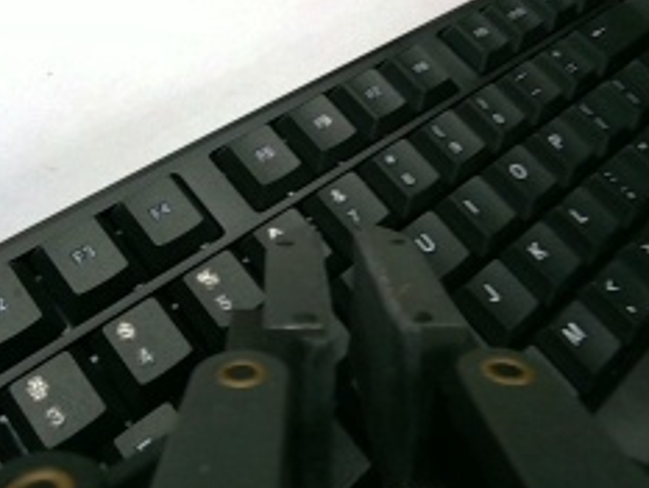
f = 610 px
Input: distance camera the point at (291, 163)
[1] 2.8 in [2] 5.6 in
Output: [2]
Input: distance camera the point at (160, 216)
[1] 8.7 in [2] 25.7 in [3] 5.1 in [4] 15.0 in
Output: [3]
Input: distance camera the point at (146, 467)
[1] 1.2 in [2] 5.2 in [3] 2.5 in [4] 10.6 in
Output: [3]
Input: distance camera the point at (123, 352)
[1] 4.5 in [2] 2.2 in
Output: [1]
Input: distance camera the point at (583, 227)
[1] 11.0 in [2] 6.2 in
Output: [2]
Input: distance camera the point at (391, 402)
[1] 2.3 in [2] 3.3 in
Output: [2]
